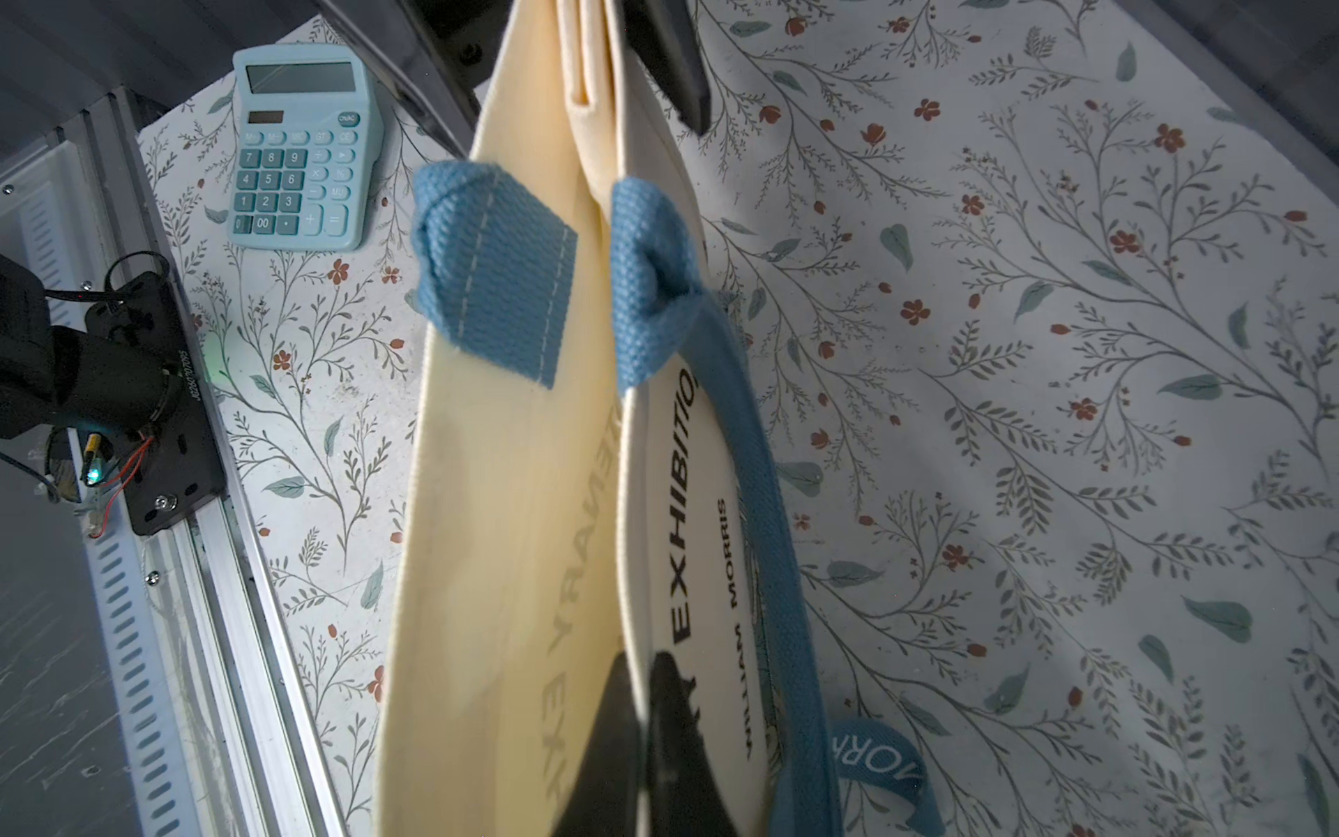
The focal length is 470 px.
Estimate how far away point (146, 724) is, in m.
0.322
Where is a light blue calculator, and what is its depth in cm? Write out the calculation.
Location: (309, 149)
Edges: (239, 145), (380, 148)
Size in the image = sqrt((380 - 239)^2 + (148 - 145)^2) = 141 px
Physical size ≈ 11.9 cm
Depth = focal length * physical size / size in the image = 470 * 11.9 / 141 = 39.7 cm
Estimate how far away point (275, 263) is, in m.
0.383
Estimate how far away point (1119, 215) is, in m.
0.296
